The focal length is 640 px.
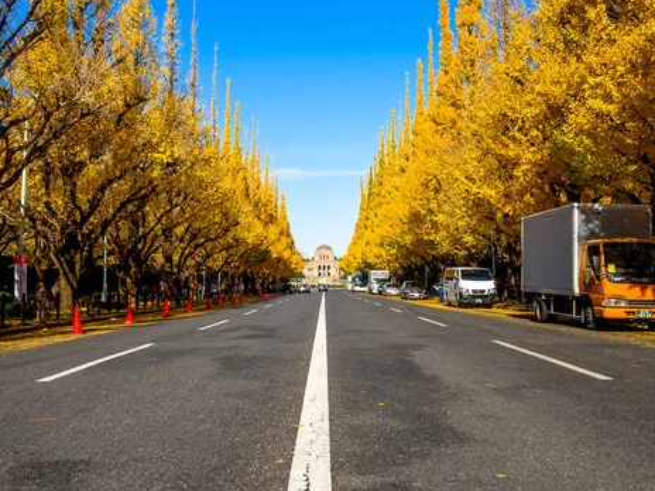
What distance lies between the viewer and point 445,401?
576cm

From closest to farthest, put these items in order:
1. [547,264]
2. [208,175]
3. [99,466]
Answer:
1. [99,466]
2. [547,264]
3. [208,175]

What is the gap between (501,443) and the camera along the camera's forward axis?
429 cm

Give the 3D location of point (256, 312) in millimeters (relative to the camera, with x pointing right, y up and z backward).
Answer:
(-2616, -2459, -23622)

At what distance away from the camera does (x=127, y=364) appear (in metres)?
8.37

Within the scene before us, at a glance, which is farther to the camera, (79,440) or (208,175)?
(208,175)

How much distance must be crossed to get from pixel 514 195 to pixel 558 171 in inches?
131

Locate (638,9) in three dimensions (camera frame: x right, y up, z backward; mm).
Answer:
(7253, 5507, -14462)

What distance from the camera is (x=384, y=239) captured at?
61798mm

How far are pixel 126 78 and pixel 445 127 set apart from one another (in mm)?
22306

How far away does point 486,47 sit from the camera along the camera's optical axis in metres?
29.4

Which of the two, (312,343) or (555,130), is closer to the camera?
(312,343)

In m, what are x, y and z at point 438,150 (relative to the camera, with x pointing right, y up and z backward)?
(6.58, 5.65, -37.44)

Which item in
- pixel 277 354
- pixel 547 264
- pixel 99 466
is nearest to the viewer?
pixel 99 466

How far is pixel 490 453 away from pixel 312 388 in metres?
2.59

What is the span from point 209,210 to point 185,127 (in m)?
9.20

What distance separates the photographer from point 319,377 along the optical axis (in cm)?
707

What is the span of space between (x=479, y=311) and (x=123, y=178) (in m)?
15.1

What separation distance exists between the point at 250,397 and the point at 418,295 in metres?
42.9

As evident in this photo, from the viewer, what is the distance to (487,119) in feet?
76.5

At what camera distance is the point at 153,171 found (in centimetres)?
2243

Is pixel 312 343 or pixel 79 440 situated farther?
pixel 312 343

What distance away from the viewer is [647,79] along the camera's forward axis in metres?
13.7
